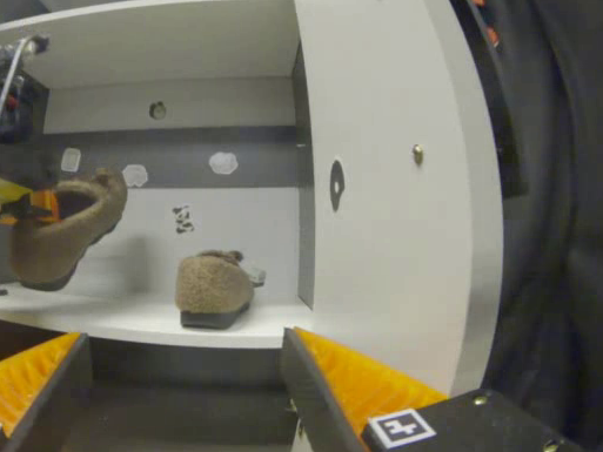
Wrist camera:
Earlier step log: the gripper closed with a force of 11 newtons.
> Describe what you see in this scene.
A white shelf unit holds a fuzzy brown shoe with a dark sole, and a similar shoe is at the left near an orange and yellow gripper. Gripper fingers with orange pads reach in from the bottom, one beside a black and white printed marker. Dark fabric hangs on the right.
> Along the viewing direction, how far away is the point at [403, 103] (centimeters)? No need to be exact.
16
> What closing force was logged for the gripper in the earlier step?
11 newtons
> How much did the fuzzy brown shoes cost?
Can't tell from the photo.
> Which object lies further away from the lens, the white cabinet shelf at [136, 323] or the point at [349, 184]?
white cabinet shelf at [136, 323]
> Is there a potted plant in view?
No, there is no potted plant in view.
